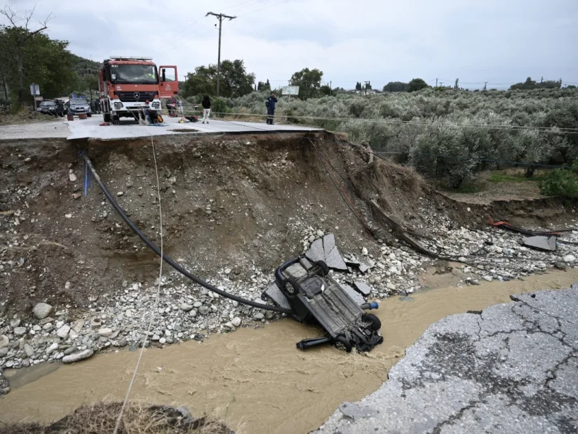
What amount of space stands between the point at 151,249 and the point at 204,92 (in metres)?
32.4

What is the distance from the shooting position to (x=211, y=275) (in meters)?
7.69

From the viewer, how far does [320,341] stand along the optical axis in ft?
20.0

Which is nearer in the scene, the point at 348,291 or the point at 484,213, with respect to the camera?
the point at 348,291

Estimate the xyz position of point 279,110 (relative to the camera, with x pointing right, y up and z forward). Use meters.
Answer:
(-0.57, 6.52, 21.79)

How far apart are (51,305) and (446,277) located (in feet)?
28.5

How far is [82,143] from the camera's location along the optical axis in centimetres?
816

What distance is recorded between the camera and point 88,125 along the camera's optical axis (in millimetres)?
12932

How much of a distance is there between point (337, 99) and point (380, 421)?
26.1 m

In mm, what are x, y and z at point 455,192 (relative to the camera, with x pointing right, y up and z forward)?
(5999, 870, 13022)

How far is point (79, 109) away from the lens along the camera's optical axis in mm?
24370

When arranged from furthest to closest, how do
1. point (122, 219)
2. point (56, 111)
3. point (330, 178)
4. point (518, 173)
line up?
point (56, 111) > point (518, 173) > point (330, 178) > point (122, 219)

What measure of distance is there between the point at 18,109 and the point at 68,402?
19408 millimetres

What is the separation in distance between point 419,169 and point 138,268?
1088 centimetres

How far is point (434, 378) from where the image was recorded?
5239 millimetres

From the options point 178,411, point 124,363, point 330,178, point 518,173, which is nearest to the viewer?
point 178,411

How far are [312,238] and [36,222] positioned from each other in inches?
239

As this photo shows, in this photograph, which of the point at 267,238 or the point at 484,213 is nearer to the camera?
the point at 267,238

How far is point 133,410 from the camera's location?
3.90 metres

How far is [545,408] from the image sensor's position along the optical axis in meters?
4.65

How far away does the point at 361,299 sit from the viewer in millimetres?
7623

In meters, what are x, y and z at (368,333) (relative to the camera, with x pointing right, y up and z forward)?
(1.40, -2.05, 6.31)

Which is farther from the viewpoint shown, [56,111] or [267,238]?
[56,111]
